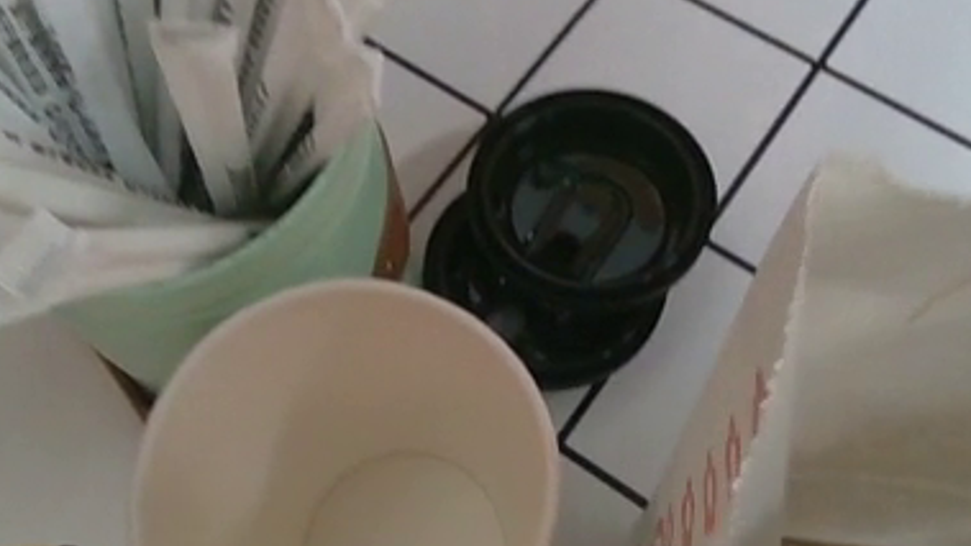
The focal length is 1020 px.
Prompt: how wide would u say the dark lid at x=593, y=198 is
[m] Leave out the unit.
Response: 0.088

Prompt: How far is the dark lid at x=593, y=198 from me, looking through this camera, in m? Leave out the unit.
Response: 0.383

